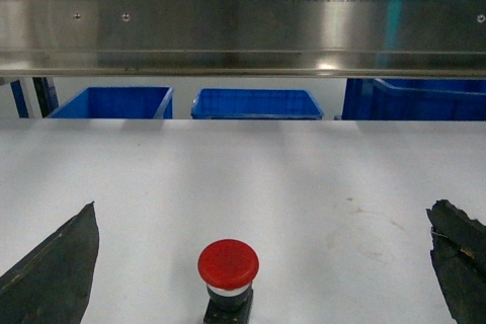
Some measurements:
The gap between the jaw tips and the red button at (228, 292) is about 17 centimeters.
